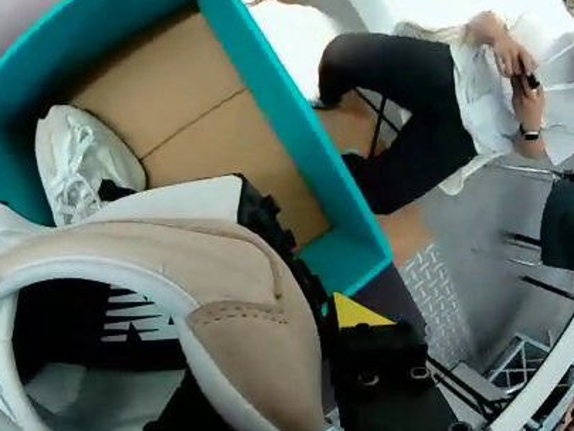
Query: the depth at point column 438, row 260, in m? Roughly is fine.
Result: Depth: 1.48 m.
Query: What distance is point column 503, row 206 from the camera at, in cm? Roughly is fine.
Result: It's roughly 155 cm from the lens.
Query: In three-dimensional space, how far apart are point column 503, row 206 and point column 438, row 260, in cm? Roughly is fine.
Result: Straight line: 63 cm.
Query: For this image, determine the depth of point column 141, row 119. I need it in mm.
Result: Around 312 mm.
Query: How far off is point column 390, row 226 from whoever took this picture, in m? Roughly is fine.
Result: Around 1.35 m.
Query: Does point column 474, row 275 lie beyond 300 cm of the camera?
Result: No.
